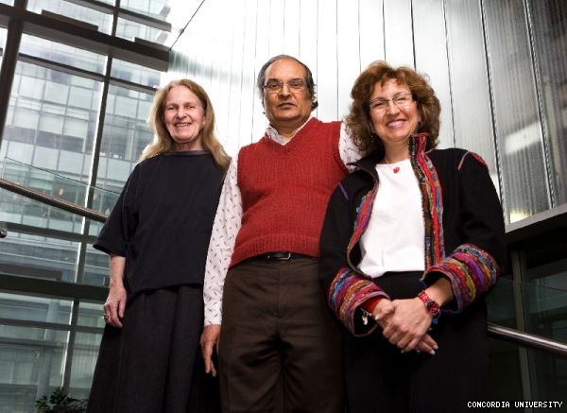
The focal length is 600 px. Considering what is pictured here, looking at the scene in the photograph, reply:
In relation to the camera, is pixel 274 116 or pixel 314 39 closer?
pixel 274 116

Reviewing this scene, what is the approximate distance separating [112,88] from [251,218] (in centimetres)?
1263

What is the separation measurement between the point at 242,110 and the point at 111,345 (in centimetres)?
861

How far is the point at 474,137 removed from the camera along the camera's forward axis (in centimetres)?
571

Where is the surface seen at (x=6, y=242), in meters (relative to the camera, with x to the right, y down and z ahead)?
(-1.76, 0.23, 3.81)

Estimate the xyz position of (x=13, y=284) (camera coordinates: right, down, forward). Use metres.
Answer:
(-1.59, 0.46, 3.53)

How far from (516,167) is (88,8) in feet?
37.1

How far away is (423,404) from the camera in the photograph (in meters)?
1.37

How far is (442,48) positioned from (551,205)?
6.98ft

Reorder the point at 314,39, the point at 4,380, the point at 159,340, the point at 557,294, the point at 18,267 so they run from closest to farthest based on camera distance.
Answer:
the point at 159,340 < the point at 557,294 < the point at 18,267 < the point at 4,380 < the point at 314,39

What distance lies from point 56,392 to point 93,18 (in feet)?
36.8

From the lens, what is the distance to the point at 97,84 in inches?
535

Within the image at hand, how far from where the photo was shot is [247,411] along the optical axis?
1.70m

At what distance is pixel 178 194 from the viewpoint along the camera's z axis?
2.20m

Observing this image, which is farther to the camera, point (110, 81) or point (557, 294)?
point (110, 81)

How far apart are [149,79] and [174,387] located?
13161mm

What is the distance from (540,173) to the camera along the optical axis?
5.18m

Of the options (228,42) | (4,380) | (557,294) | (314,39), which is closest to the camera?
(557,294)

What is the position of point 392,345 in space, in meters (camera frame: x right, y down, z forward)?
(0.27, 0.35, 1.49)

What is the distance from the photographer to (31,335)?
4344 millimetres

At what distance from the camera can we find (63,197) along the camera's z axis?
441 centimetres

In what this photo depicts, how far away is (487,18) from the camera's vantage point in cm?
589
